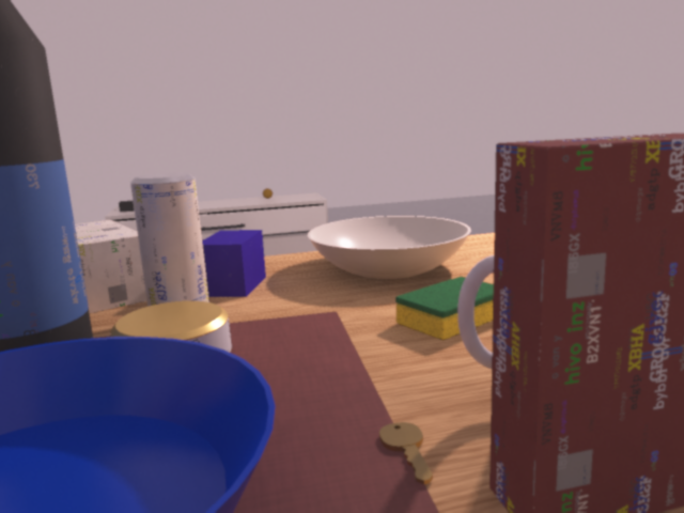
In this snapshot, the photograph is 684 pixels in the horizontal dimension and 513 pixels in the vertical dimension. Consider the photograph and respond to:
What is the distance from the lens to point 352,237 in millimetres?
729

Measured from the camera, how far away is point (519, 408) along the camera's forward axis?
9.23 inches

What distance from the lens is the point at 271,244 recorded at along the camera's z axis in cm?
205.5

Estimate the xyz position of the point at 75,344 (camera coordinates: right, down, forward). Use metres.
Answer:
(-0.170, 0.056, 0.367)

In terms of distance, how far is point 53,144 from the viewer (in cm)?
40.4

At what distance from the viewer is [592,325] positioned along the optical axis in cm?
21.7

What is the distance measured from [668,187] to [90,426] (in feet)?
1.08

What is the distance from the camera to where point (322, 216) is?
2.03 m

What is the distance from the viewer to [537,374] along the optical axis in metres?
0.22

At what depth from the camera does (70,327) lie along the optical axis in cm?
42.0

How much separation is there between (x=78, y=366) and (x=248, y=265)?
0.826 ft

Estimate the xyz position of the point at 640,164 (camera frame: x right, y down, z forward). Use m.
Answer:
(0.111, -0.034, 0.205)

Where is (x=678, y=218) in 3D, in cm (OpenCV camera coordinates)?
(13.1, -1.5, 21.5)

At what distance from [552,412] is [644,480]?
64 millimetres

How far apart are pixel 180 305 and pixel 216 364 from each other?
0.14 m

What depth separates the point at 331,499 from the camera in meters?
0.27
